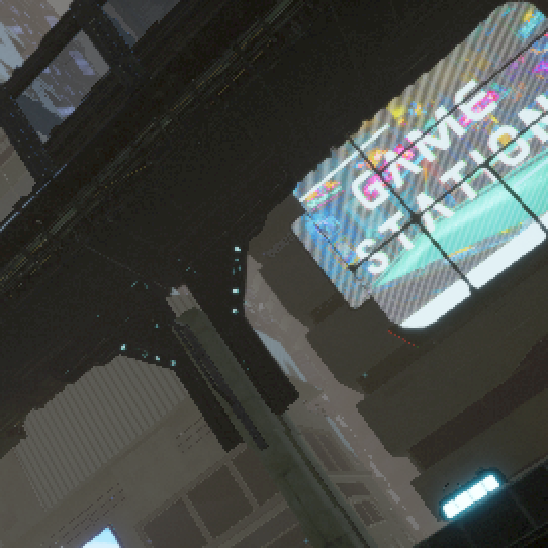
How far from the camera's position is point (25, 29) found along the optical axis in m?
70.6

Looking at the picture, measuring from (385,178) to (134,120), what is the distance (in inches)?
422

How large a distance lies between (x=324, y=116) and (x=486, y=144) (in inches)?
299

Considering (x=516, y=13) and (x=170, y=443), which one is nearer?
(x=516, y=13)

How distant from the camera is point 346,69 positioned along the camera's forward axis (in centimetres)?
1555

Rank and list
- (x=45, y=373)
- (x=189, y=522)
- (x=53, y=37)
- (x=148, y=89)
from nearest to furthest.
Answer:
(x=148, y=89), (x=53, y=37), (x=45, y=373), (x=189, y=522)

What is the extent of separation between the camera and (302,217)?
912 inches

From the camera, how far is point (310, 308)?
23.5m

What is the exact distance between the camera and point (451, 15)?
645 inches

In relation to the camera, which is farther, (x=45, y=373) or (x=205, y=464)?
(x=205, y=464)

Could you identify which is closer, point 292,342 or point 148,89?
point 148,89

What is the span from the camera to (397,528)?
104 ft

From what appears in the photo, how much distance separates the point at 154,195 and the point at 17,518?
22.1m

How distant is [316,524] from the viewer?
41.6 feet

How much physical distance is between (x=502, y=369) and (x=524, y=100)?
8.19m

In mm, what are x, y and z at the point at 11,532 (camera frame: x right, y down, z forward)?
(-12877, 12537, 29098)

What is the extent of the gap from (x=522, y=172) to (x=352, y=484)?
1675 centimetres

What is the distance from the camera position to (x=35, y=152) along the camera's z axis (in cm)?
1467

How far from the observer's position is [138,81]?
44.9ft

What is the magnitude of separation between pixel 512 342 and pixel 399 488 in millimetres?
48372

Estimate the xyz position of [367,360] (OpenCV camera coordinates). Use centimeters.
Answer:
(304, 297, 2139)

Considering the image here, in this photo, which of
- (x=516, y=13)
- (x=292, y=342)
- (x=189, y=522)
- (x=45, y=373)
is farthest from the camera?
(x=292, y=342)

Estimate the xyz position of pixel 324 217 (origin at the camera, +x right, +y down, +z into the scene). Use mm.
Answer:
(1648, -1681, 22851)
